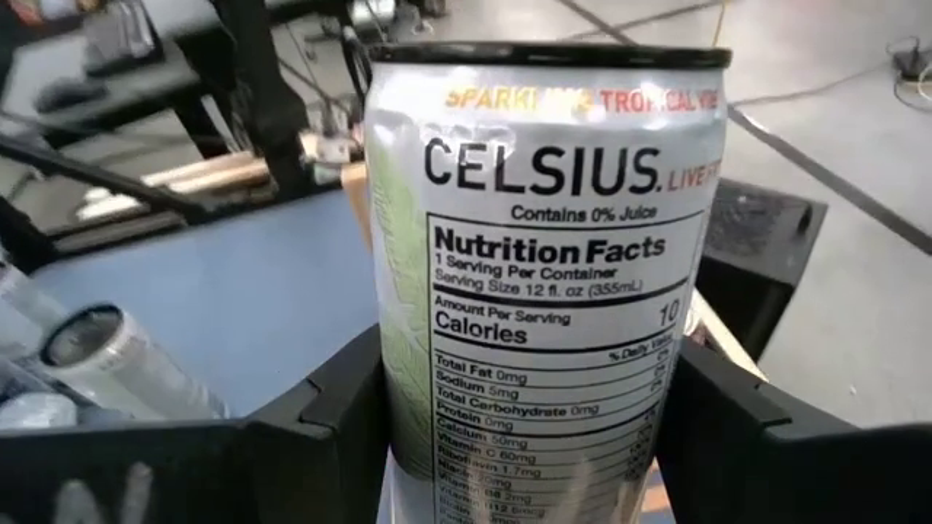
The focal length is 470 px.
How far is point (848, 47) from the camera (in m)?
2.355
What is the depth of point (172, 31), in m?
0.874
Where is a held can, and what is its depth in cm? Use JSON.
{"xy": [546, 277], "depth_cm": 6.1}
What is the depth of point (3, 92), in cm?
92.1
